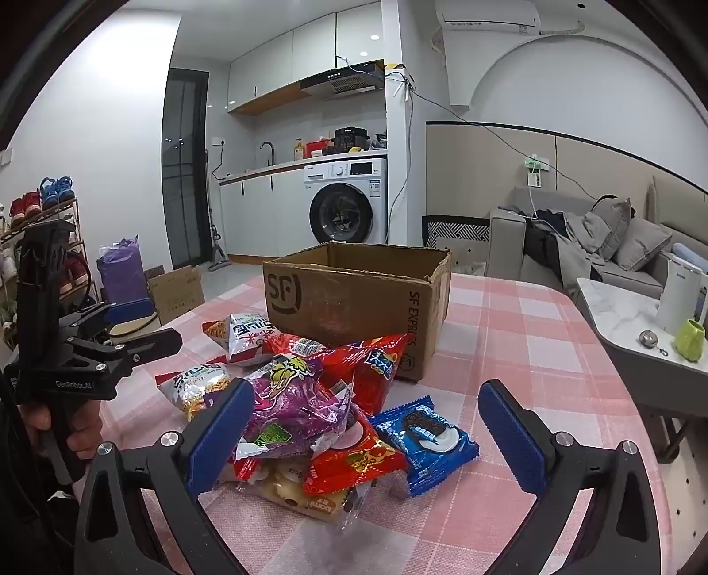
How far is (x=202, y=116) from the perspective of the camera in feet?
6.47

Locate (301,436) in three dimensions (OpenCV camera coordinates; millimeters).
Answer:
(-36, 74, 138)

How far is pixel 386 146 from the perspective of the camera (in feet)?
5.83

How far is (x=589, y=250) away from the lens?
118.2 centimetres

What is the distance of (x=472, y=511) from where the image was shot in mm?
143

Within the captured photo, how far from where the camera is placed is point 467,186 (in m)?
2.00

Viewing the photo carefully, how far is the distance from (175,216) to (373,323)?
286.7 centimetres

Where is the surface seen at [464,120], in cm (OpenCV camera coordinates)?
(84.9, -161.0, 184.2)

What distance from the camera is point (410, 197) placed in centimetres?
183.5

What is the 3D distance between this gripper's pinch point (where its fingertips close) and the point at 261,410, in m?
0.07

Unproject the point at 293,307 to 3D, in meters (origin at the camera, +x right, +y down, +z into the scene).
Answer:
(-0.086, 0.002, 0.314)

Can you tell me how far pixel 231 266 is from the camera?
267.1cm

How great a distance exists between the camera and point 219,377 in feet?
0.65

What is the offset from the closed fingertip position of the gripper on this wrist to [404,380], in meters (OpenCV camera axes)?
(0.040, 0.045, 0.159)

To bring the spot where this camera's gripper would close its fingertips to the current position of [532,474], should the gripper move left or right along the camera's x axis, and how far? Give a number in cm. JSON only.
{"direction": "right", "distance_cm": 4.7}

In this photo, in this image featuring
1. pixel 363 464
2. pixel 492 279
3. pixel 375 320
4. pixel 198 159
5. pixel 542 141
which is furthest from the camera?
pixel 198 159

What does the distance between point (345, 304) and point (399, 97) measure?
1.89 m

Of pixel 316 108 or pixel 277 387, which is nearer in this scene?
pixel 277 387

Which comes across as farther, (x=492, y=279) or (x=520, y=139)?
(x=520, y=139)

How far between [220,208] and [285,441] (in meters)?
3.08

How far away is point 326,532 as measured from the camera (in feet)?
0.44

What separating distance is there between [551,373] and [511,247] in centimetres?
126.9

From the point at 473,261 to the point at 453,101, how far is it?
57.35 inches

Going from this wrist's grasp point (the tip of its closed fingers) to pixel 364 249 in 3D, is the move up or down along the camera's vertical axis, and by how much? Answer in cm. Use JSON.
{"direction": "up", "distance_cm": 12.6}

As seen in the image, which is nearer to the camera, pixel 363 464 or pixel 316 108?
pixel 363 464

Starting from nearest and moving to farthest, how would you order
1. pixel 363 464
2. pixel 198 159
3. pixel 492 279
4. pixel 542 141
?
pixel 363 464 < pixel 492 279 < pixel 542 141 < pixel 198 159

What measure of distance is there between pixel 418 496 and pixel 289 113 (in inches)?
124.10
